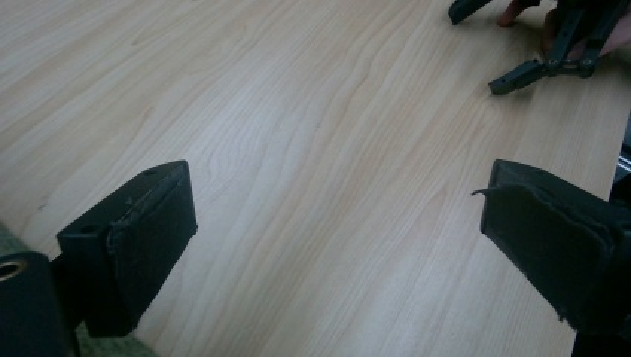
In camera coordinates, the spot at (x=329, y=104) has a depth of 28 centimetres.
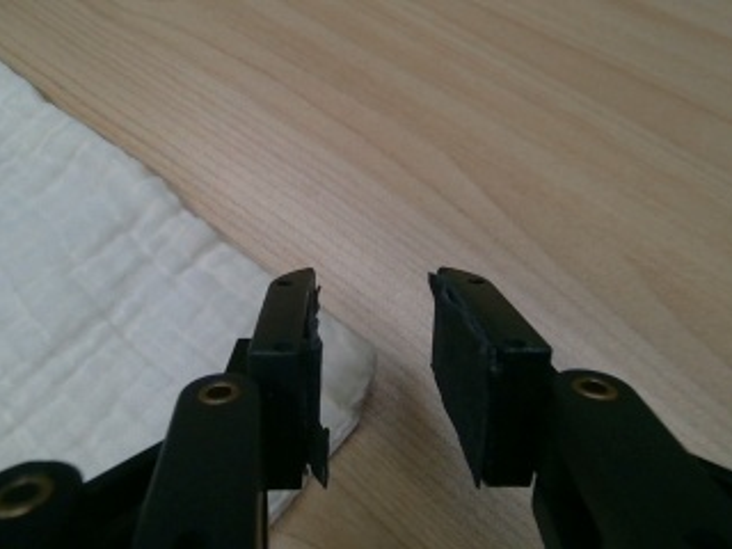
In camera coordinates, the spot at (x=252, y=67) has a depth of 17 centimetres.
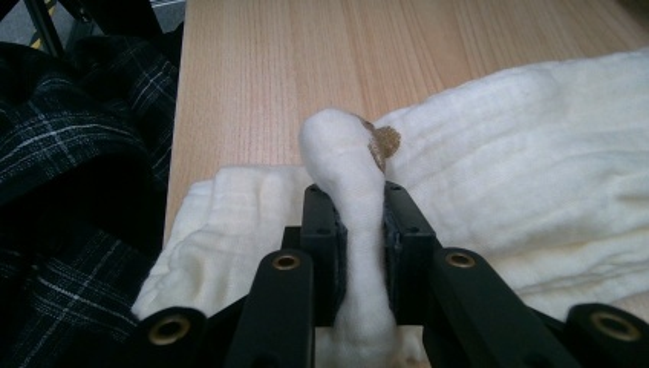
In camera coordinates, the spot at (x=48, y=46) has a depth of 113 centimetres.
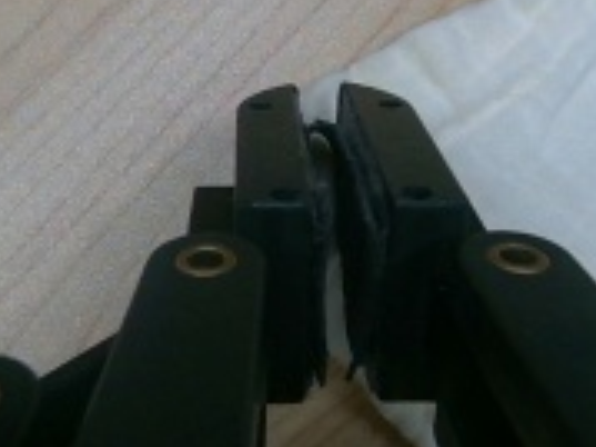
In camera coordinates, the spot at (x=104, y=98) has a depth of 11 centimetres.
